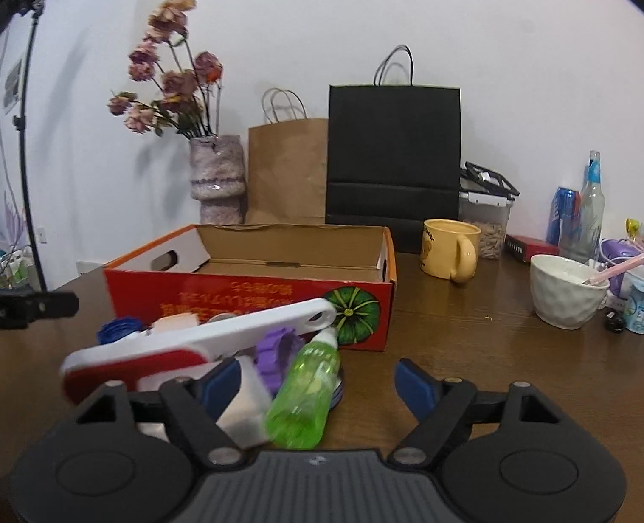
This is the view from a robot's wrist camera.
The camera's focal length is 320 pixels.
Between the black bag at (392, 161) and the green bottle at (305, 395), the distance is 49.1 cm.
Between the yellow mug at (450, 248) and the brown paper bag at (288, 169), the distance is 38.5 cm.
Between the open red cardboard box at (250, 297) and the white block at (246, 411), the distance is 13.5 cm.
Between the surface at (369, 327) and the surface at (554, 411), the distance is 21.7 cm.
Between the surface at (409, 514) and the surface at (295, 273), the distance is 45.4 cm.
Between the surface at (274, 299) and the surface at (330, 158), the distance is 39.3 cm.
